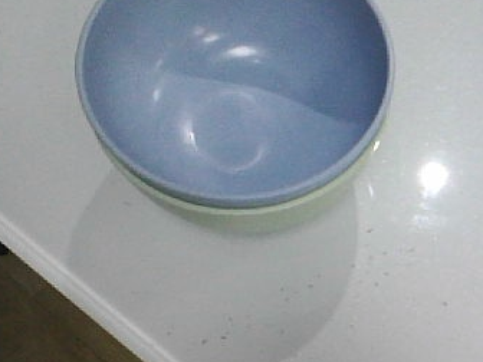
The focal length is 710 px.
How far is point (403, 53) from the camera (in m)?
0.403
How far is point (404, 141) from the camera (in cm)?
37.9
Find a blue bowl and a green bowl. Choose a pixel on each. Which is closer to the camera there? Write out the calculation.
Blue bowl: at (235, 75), depth ≈ 36.1 cm
Green bowl: at (249, 214), depth ≈ 29.3 cm
Comparison: 29.3 < 36.1
Closer: green bowl
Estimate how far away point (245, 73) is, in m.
0.362
